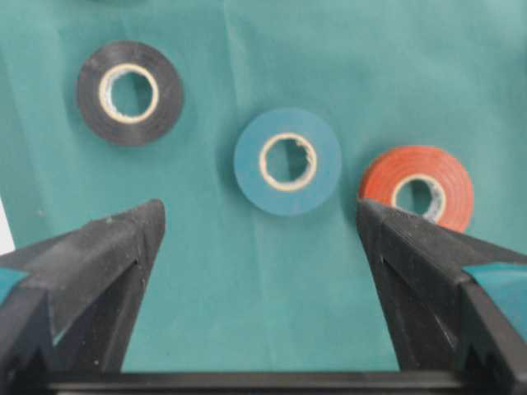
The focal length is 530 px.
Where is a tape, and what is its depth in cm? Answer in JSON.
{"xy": [119, 58], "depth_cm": 33.5}
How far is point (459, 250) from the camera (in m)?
0.114
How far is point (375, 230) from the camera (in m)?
0.147
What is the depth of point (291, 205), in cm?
35.0
